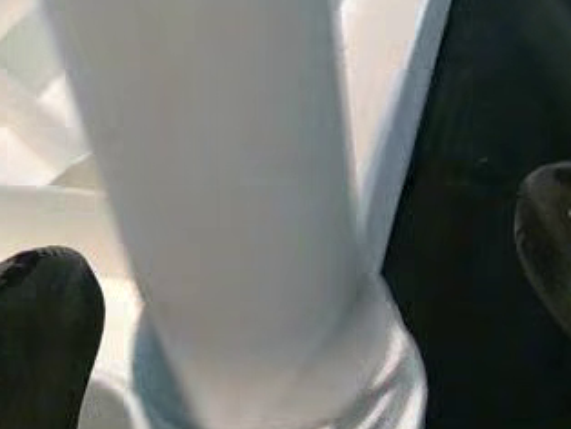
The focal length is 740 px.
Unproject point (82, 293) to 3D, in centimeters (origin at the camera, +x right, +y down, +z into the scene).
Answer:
(-2.6, 1.0, 9.4)

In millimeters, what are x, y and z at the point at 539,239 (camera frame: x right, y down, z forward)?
(33, 3, 98)

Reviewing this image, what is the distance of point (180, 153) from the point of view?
8.7cm

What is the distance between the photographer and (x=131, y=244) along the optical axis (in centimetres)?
10.1

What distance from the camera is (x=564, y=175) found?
9.7cm

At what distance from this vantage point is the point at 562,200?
3.72 inches

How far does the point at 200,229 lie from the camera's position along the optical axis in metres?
0.09

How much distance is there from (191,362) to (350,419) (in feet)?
0.09

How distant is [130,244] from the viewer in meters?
0.10

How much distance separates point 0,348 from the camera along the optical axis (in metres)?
0.07

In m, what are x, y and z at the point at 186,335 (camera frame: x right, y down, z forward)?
(-0.015, 0.018, 0.109)

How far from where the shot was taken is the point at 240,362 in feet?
0.36

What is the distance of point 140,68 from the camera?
81 mm
